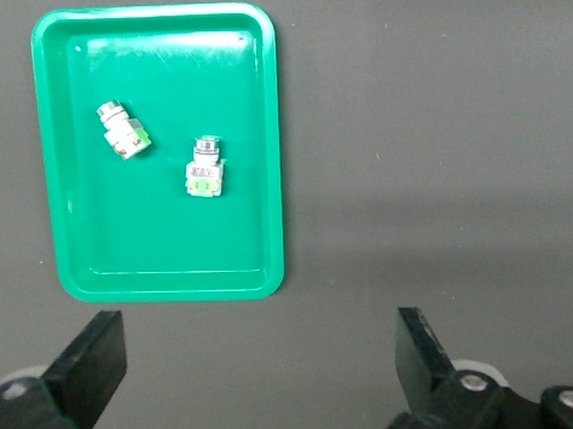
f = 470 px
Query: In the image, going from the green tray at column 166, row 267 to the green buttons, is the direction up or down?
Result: up
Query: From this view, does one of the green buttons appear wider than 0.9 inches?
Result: yes
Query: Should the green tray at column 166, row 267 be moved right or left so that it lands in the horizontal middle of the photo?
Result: right
